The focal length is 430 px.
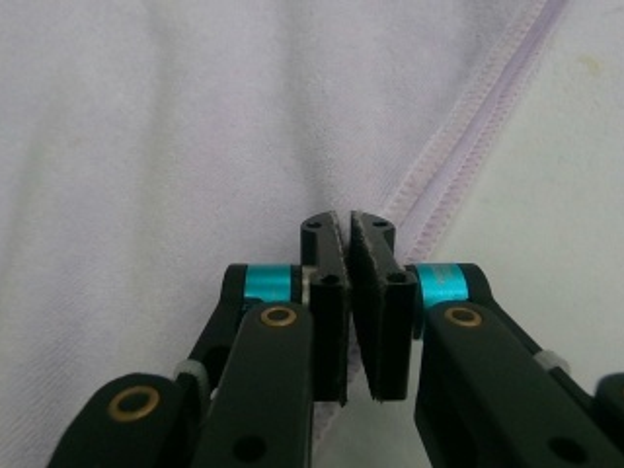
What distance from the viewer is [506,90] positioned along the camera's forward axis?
5.69 inches

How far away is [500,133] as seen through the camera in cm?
13.6

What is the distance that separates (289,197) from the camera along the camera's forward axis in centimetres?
12.1

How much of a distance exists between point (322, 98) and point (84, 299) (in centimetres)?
9.6

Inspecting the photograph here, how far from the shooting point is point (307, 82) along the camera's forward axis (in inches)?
6.02

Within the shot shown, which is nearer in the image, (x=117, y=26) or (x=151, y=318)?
(x=151, y=318)

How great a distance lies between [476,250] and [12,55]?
0.198 m

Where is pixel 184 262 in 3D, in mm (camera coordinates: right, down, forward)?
(-33, 7, 110)

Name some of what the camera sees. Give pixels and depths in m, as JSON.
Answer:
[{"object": "cloth", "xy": [82, 195], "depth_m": 0.127}]

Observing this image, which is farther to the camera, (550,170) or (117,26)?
(117,26)

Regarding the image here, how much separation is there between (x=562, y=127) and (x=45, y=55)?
0.198 m

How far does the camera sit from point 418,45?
158 millimetres

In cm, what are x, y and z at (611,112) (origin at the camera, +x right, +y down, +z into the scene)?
(9.6, -3.9, 13.8)

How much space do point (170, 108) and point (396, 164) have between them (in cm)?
8.3

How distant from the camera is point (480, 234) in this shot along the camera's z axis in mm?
120

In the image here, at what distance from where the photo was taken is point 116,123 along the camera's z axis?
0.486 ft

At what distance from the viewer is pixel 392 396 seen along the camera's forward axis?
79 mm

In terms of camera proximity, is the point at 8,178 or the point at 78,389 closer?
the point at 78,389
